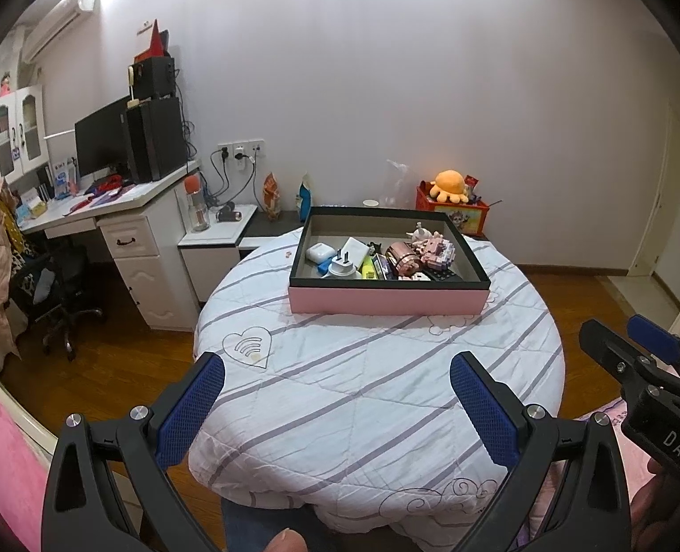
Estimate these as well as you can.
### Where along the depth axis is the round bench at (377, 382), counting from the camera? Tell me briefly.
The depth of the round bench at (377, 382) is 0.288 meters.

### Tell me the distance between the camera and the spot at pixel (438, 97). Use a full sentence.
Seen from the camera, the spot at pixel (438, 97) lies at a depth of 1.040 meters.

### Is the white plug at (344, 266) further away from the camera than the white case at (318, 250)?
No

